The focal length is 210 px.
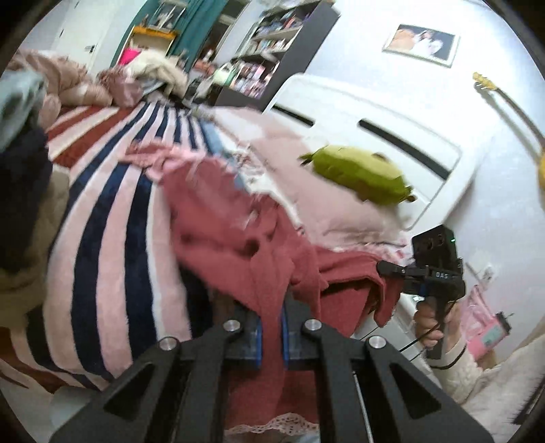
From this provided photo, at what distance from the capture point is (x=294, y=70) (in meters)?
1.420

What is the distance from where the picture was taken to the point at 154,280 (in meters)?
0.223

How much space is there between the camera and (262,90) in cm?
149.5

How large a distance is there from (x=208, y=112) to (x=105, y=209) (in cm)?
119.1

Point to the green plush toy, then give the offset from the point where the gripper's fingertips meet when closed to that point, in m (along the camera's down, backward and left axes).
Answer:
(358, 174), offset (-0.223, -0.505, -0.285)

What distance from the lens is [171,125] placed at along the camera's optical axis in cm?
81.9

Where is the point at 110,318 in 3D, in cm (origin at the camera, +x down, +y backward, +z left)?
(9.2, -15.6, 17.1)

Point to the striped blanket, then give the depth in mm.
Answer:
(102, 239), 217 mm

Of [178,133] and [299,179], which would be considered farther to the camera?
[178,133]

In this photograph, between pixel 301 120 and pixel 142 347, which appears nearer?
pixel 142 347

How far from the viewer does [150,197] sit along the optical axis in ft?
1.132

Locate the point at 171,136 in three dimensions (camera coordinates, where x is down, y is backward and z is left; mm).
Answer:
(-370, -693, 396)

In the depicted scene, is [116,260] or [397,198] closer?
[116,260]

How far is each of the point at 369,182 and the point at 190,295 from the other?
613 millimetres

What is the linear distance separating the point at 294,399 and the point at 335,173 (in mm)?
700

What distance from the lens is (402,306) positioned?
510 mm

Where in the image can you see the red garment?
(238, 235)

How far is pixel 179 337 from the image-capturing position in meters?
0.190

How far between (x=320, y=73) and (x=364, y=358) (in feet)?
6.164

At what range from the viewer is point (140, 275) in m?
0.216
